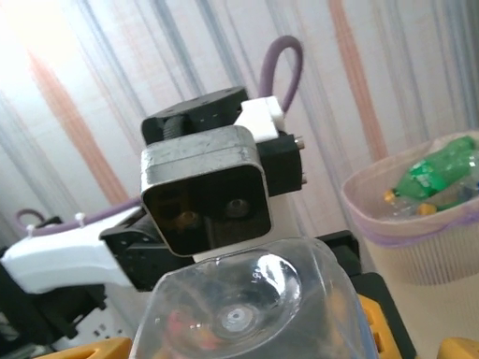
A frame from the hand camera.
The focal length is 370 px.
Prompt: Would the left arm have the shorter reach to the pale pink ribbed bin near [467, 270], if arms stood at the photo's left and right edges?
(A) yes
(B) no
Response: (B) no

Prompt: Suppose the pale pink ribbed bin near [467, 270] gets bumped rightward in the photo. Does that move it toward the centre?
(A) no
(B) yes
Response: (A) no

